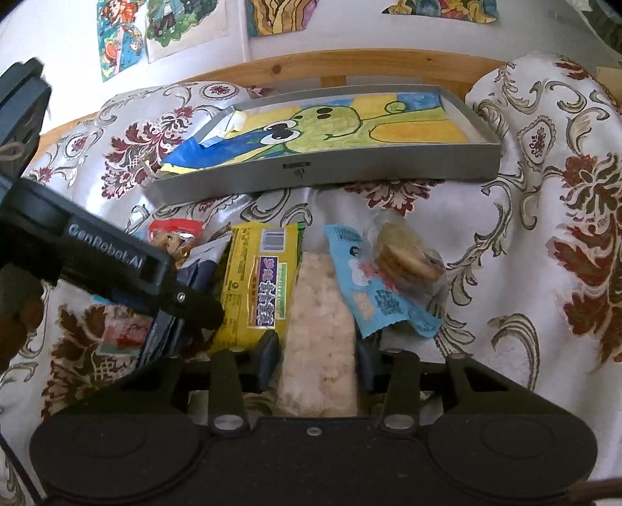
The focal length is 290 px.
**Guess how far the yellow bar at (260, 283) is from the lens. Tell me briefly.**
The camera sees the yellow bar at (260, 283) at a depth of 18.3 cm.

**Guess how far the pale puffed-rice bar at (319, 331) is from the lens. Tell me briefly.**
The camera sees the pale puffed-rice bar at (319, 331) at a depth of 13.9 cm.

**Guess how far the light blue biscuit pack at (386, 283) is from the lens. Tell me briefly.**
The camera sees the light blue biscuit pack at (386, 283) at a depth of 16.0 cm.

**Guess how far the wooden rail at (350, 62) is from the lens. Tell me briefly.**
The camera sees the wooden rail at (350, 62) at a depth of 42.0 cm.

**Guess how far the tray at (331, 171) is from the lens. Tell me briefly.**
The camera sees the tray at (331, 171) at a depth of 23.7 cm.

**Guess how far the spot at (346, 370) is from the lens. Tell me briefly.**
The camera sees the spot at (346, 370) at a depth of 12.0 cm.

